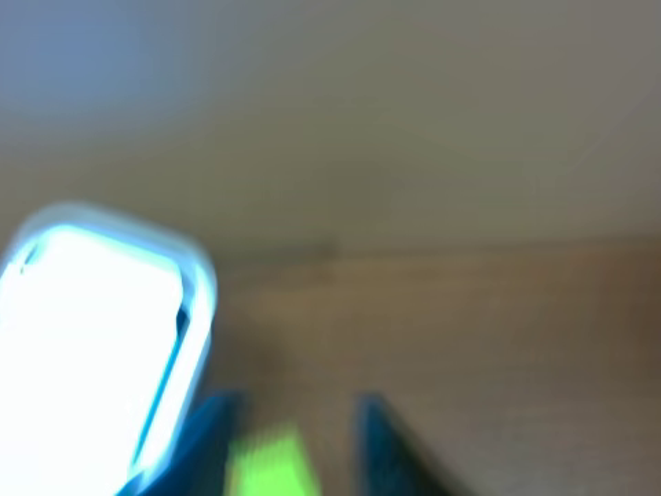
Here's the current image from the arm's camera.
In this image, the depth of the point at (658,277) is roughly 16in.
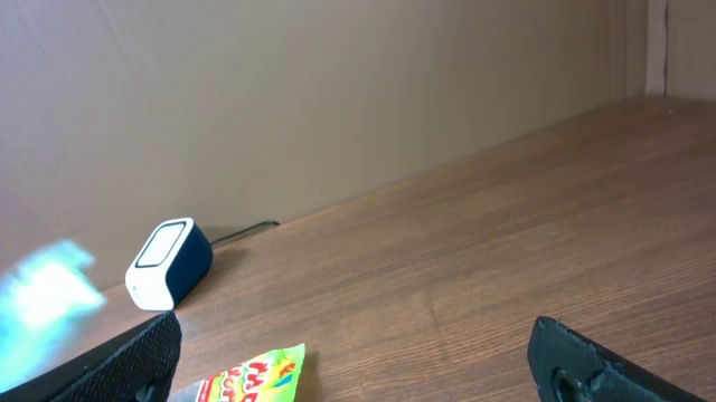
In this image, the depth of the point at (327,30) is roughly 21in.
